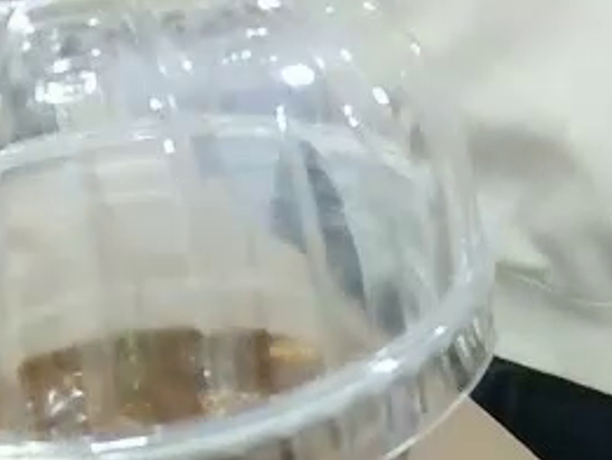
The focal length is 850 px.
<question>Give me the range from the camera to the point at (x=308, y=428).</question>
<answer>7.1 cm, roughly.</answer>
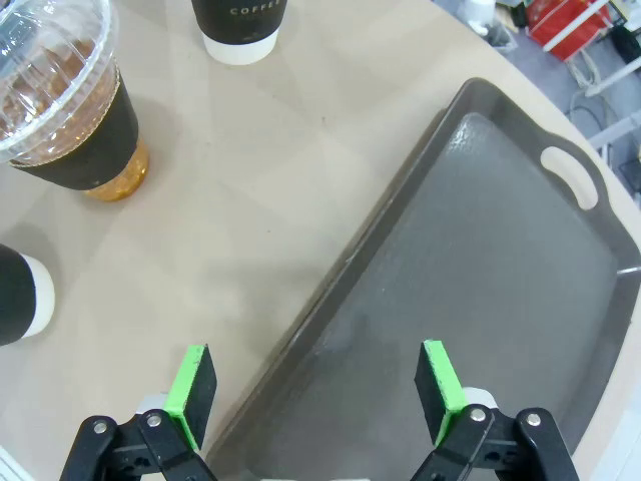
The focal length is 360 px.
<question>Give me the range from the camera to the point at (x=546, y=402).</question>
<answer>27.3 cm, roughly.</answer>
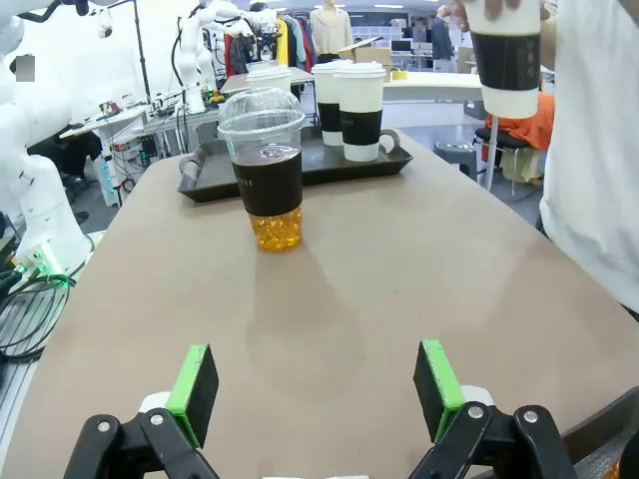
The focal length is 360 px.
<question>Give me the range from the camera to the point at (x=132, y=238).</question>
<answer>47.4 cm, roughly.</answer>
